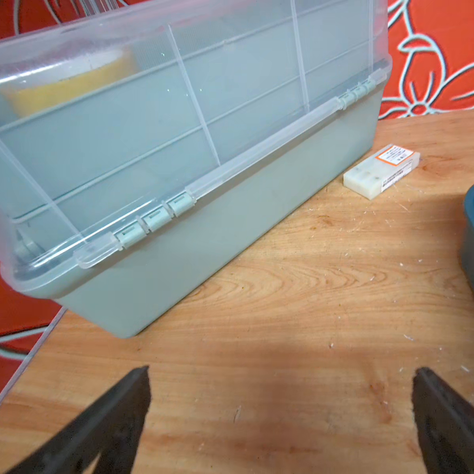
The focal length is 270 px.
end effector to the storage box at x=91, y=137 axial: 10.3 centimeters.
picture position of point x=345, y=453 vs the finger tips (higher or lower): Lower.
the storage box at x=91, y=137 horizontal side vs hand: Left.
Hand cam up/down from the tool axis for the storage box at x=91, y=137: Up.
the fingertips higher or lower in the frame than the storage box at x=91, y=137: Lower.
